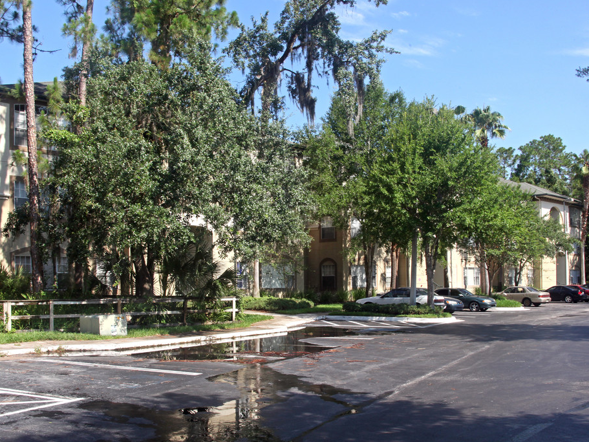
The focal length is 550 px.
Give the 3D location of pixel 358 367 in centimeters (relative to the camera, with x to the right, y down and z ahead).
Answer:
(141, 323, 1214)

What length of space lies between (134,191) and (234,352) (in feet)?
19.0

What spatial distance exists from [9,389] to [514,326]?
19126 millimetres

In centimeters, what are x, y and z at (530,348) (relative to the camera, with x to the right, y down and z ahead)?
(650, 351, 1516)

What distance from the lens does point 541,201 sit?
5481 centimetres

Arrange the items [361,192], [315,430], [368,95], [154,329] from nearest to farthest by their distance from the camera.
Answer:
1. [315,430]
2. [154,329]
3. [361,192]
4. [368,95]

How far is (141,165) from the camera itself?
1653cm

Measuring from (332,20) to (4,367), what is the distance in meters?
23.9

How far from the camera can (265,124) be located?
2714cm

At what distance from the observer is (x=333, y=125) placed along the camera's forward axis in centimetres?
3567

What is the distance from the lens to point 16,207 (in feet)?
88.0

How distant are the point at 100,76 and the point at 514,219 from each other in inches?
884

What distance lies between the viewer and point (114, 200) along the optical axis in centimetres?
1624

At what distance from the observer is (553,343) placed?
1633cm

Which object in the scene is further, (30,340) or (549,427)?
(30,340)

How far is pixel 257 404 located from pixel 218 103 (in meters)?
12.2

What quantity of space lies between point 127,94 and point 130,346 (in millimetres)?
8541

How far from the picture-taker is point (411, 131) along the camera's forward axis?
1065 inches

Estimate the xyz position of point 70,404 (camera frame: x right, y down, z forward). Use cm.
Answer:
(-342, 280, 838)

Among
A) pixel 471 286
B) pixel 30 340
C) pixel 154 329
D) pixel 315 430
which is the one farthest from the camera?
pixel 471 286

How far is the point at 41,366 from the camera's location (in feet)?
39.2

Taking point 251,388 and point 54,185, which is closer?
point 251,388

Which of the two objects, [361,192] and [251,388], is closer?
[251,388]
